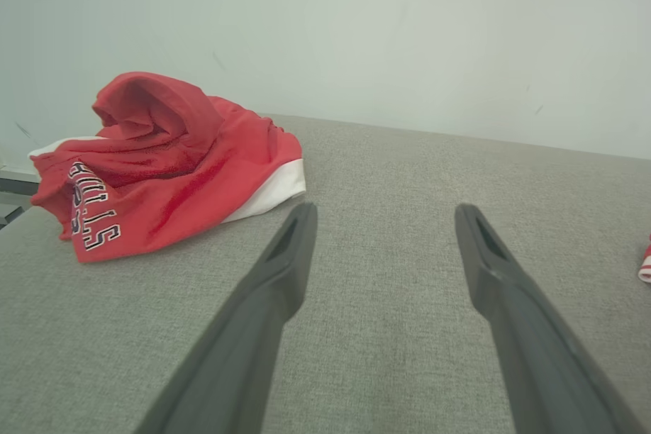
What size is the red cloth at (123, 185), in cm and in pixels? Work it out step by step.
Real size ~ 18.3 cm
Edge pixels: (60, 237), (228, 101)
Apparent size = sqrt((228 - 60)**2 + (237 - 101)**2) = 216 px
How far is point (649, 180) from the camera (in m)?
0.390
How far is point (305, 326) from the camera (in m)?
0.203
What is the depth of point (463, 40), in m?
0.564
